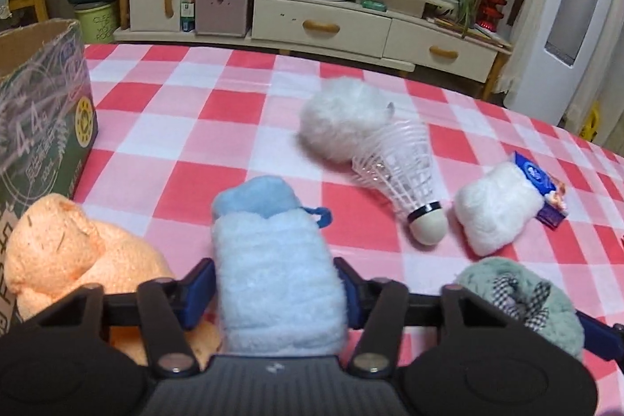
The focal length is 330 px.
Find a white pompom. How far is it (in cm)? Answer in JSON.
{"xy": [348, 109], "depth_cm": 21.3}
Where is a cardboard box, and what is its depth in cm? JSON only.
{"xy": [28, 146], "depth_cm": 12.7}
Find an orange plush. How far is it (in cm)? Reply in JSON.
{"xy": [57, 250], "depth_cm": 10.2}
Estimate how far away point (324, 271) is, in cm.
10.7
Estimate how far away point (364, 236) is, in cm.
19.9
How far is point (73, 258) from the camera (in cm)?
10.5
